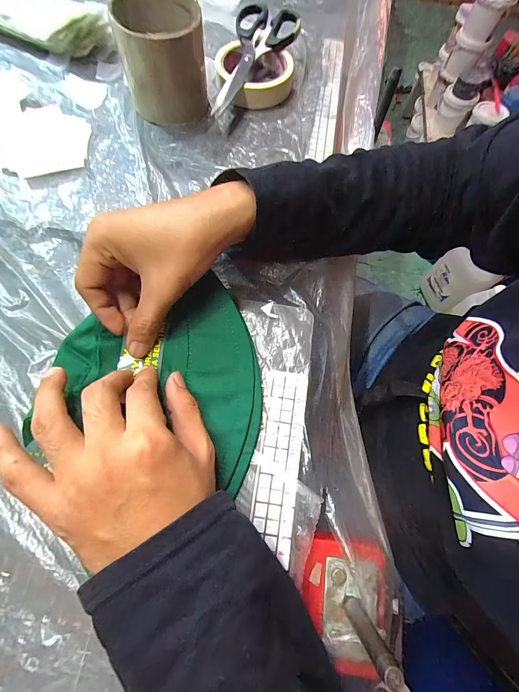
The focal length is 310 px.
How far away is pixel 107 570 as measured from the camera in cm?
17.2

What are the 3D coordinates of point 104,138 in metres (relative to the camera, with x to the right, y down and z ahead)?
(-0.176, -0.237, 0.351)

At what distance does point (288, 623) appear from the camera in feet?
0.653

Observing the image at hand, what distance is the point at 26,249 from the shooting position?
1.000 ft

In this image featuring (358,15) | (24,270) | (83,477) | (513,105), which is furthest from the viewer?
(513,105)

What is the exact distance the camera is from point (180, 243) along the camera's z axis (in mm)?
219

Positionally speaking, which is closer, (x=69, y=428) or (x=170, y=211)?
(x=69, y=428)

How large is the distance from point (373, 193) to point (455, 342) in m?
0.171

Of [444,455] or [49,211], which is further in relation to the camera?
[49,211]

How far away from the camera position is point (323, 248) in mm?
299

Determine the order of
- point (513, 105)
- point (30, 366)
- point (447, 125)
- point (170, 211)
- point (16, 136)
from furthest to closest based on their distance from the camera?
point (447, 125) > point (513, 105) > point (16, 136) > point (30, 366) > point (170, 211)

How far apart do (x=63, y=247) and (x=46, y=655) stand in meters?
0.314

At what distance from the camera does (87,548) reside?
0.176 meters

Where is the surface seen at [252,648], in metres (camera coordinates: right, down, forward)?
(-0.004, 0.158, 0.169)

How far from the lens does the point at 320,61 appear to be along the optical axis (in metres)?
0.419

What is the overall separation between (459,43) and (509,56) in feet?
0.734

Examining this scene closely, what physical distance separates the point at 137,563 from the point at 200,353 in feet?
0.469

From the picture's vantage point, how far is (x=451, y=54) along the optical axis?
1.175 meters

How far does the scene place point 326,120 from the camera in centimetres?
37.9

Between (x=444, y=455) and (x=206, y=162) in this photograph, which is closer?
(x=444, y=455)

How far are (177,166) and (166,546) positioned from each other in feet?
1.169

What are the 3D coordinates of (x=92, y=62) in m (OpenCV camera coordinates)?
(-0.213, -0.362, 0.390)

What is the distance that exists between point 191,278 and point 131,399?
3.75 inches
